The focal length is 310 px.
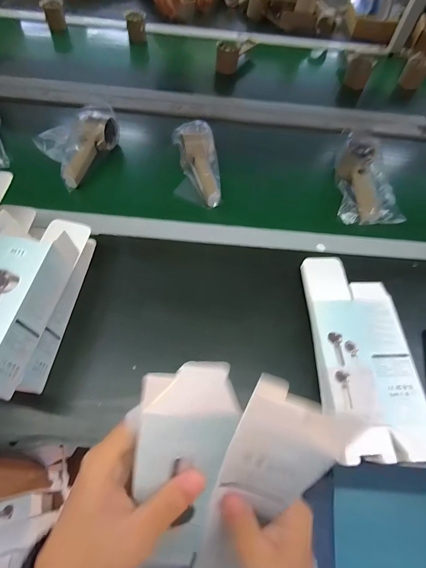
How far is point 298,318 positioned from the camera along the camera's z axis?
458mm

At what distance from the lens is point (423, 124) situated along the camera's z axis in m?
0.724

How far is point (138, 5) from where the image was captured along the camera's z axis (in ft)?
3.685

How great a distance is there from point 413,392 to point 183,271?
344mm

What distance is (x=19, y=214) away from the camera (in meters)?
0.410

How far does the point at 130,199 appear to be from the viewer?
653 millimetres

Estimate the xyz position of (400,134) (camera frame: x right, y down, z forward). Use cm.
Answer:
(42.3, -33.8, 69.7)

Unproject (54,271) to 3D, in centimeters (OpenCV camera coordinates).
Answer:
(-18.5, -1.5, 35.8)

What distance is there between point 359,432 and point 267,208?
1.973 ft

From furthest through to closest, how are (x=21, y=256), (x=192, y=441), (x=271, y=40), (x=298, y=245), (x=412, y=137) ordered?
(x=271, y=40), (x=412, y=137), (x=298, y=245), (x=21, y=256), (x=192, y=441)

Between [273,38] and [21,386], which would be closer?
[21,386]

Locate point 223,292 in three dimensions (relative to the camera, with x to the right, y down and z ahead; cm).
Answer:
(1.6, 1.3, 48.3)

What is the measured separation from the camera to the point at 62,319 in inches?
15.86

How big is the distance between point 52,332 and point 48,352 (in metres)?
0.026

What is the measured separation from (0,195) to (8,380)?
0.217 meters

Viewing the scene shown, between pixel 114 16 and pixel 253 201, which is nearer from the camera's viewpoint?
pixel 253 201

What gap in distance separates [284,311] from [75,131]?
0.475 m

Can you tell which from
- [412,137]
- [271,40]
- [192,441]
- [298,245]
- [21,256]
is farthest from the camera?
[271,40]

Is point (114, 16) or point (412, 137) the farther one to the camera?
point (114, 16)

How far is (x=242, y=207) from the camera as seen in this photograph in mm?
826

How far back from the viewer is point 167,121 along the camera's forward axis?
716 mm

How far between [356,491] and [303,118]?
1.769 m

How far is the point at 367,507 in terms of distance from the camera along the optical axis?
1554 mm
